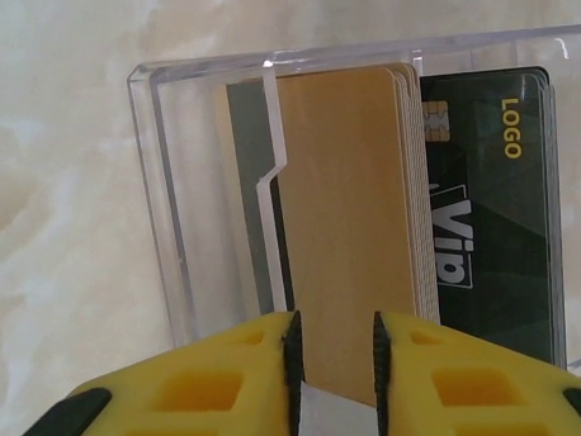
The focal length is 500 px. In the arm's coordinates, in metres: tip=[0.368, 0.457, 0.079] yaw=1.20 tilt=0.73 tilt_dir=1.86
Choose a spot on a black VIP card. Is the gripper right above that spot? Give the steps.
Black VIP card: pixel (486, 124)
Going straight down, the gripper lands at: (209, 264)
Offset right in the image: about 0.052 m
Offset up in the image: about 0.041 m
Image right, in the arm's axes = (cos(yaw), sin(yaw)) = (cos(1.20), sin(1.20)) = (0.362, 0.932)
Image up, in the arm's axes = (-sin(yaw), cos(yaw)) = (-0.932, 0.362)
Move = offset right * image right + offset up * image up = 0.052 * (0.362, 0.932) + 0.041 * (-0.932, 0.362) = (-0.019, 0.063) m
Target = tip + move = (0.368, 0.457) + (-0.019, 0.063) = (0.349, 0.520) m
Length of the move = sqrt((-0.019)^2 + 0.063^2) = 0.066 m
Lined up (within 0.02 m)? 0.066 >= 0.02, so no
